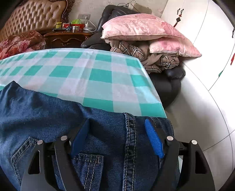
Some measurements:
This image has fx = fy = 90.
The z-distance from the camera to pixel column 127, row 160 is 85 millimetres.
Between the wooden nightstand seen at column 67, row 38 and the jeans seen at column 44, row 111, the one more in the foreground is the jeans.
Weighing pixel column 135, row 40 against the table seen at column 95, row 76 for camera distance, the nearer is the table seen at column 95, row 76.
